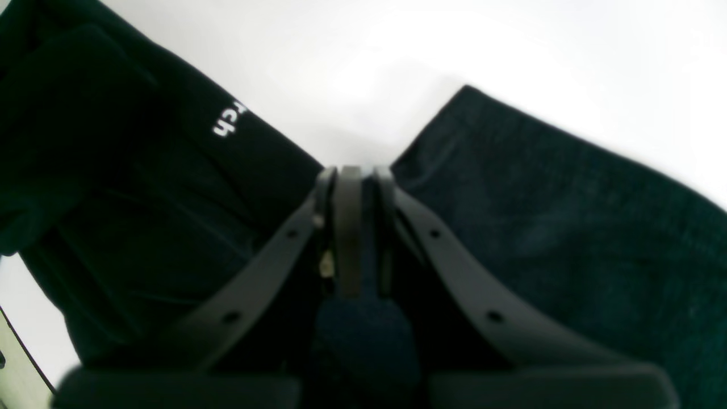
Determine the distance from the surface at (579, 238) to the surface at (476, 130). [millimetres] ~80 mm
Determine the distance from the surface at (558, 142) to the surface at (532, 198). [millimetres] ~33 mm
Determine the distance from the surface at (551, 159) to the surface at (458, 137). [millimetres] ~51 mm
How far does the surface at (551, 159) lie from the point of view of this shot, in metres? ~0.171 m
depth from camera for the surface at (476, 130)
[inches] ~7.1 in
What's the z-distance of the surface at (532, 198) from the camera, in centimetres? ~17.3 cm
